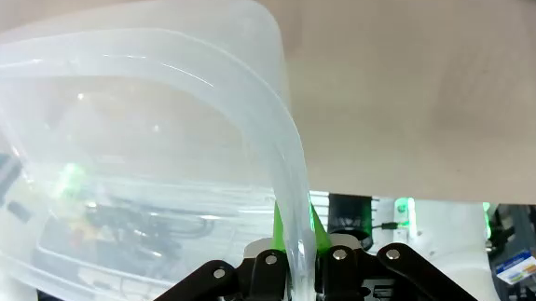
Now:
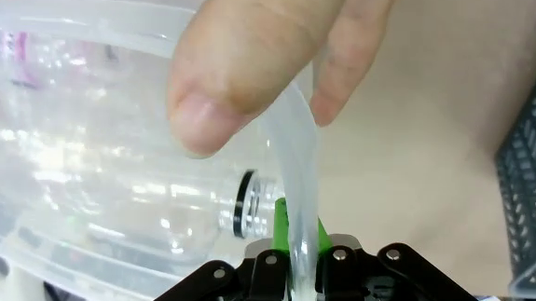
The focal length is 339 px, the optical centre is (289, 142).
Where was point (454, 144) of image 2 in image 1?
out of view
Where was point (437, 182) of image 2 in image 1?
[451, 1]
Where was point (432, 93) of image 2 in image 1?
out of view
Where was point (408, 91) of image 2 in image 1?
out of view
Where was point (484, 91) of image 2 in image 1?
out of view
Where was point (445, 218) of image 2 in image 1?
[473, 63]
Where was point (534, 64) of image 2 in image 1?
out of view
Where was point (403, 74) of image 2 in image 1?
out of view
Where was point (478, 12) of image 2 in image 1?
out of view
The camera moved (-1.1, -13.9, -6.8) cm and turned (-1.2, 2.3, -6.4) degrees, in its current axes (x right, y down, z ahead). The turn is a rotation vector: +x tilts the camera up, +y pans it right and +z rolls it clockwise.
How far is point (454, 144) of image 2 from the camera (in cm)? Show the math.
Same point in image 1: out of view, so can't triangulate
Depth by eye ≈ 27.0 cm
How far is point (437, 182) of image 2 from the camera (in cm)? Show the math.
Same point in image 1: (451, 1)
Lens distortion: too large to triangulate
Depth by eye ≈ 30.1 cm
